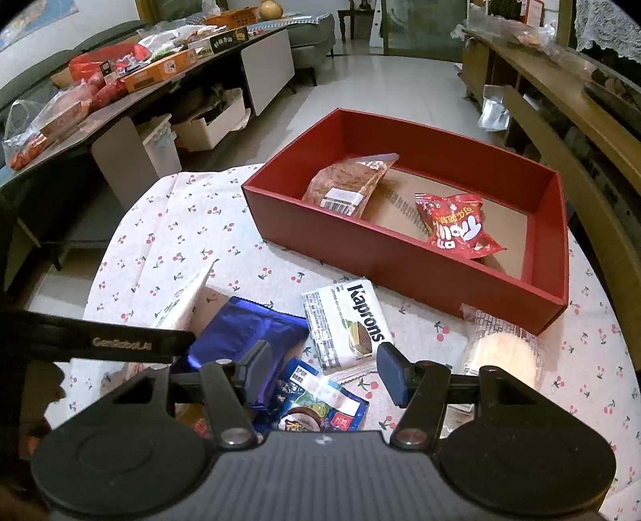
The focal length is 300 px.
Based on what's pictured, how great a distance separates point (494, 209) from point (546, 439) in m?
0.32

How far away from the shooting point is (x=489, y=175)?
0.29 meters

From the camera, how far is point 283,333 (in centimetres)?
22.5

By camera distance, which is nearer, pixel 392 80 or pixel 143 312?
pixel 143 312

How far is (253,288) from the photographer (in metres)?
0.27

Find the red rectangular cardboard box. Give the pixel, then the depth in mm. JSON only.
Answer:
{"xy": [384, 256], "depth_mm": 224}

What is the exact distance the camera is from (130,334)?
137 millimetres

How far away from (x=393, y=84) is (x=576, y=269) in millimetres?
1520

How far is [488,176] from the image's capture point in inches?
11.55

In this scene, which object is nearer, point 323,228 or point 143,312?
point 323,228

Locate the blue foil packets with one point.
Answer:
(243,341)

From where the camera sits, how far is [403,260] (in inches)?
8.48

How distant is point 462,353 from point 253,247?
223 millimetres

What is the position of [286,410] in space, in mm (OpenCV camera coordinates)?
(-26, 91, 190)

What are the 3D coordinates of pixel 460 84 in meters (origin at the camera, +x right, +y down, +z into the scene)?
(0.801, -1.139, 1.357)

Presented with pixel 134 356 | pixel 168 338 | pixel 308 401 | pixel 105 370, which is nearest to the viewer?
pixel 134 356

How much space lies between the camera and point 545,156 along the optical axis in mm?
391

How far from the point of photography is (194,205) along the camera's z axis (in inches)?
13.80

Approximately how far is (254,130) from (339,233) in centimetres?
106.7
